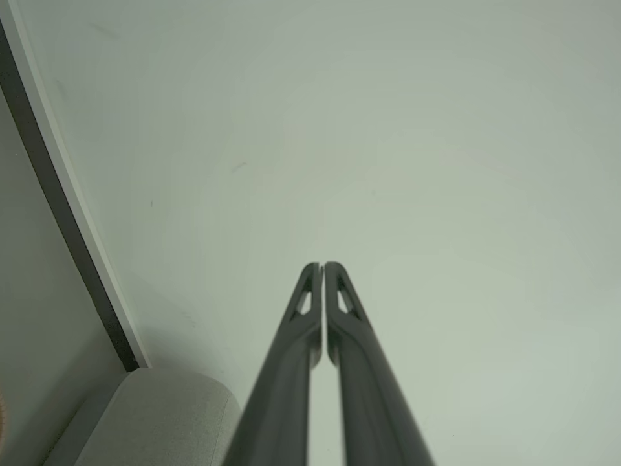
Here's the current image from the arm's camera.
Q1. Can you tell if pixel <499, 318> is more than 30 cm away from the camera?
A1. yes

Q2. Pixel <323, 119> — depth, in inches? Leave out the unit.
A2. 20.7

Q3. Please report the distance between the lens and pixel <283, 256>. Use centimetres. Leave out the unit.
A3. 64.8

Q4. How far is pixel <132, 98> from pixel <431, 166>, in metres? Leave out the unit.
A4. 0.513

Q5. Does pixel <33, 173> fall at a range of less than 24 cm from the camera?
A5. no

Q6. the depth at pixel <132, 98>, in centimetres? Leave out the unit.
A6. 51.6

